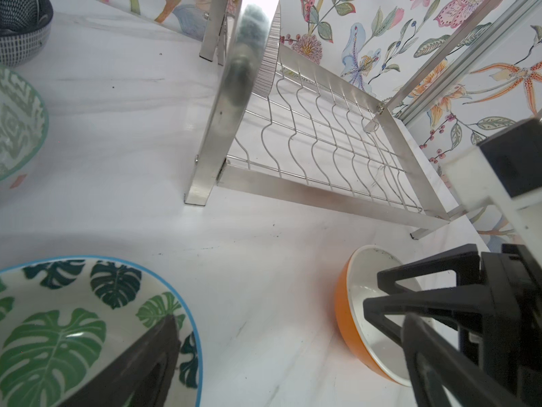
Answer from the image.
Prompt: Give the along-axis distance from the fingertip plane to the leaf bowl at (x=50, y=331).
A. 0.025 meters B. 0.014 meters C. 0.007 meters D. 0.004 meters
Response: A.

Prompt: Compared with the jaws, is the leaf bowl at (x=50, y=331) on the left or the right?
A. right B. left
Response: B.

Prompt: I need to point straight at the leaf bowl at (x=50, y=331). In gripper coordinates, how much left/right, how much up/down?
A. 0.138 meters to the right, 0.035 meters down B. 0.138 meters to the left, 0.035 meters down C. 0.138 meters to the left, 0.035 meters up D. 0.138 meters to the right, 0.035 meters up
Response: B.

